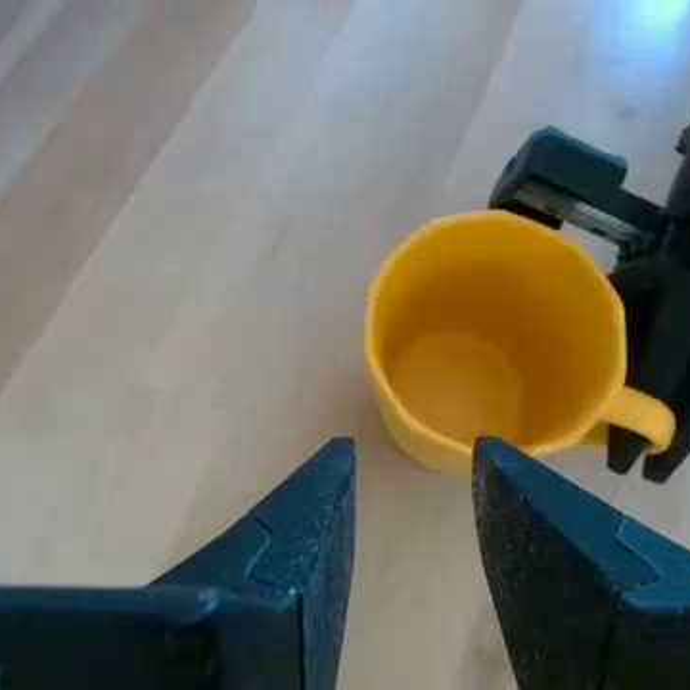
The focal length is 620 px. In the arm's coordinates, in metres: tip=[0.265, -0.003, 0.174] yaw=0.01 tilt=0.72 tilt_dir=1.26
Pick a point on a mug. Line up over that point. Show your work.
Mug: pixel (495, 317)
Going straight down, the gripper lands at: (270, 521)
Offset right in the picture ≈ 0.088 m
Offset up in the picture ≈ 0.085 m
Picture right, in the arm's axes = (cos(yaw), sin(yaw)) = (cos(0.01), sin(0.01)) = (1.000, 0.010)
Picture up, in the arm's axes = (-sin(yaw), cos(yaw)) = (-0.010, 1.000)
Move = offset right × picture right + offset up × picture up = 0.088 × (1.000, 0.010) + 0.085 × (-0.010, 1.000) = (0.087, 0.086) m
Goal = tip + move = (0.265, -0.003) + (0.087, 0.086) = (0.352, 0.083) m
Distance to move = √(0.087² + 0.086²) = 0.122 m
Lined up before the move (within 0.02 m)? 0.122 ≥ 0.02, so no
